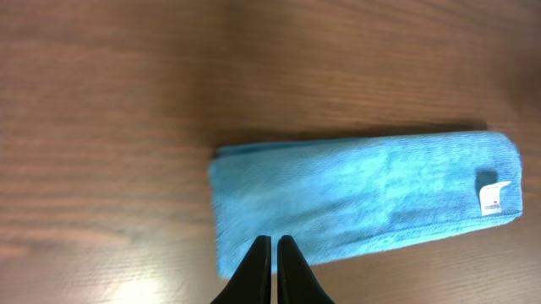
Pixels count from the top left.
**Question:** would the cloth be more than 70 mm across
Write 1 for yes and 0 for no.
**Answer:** 1

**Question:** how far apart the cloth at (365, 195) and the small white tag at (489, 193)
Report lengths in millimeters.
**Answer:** 143

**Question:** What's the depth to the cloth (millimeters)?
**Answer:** 239

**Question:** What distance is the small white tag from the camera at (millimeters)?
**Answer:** 275

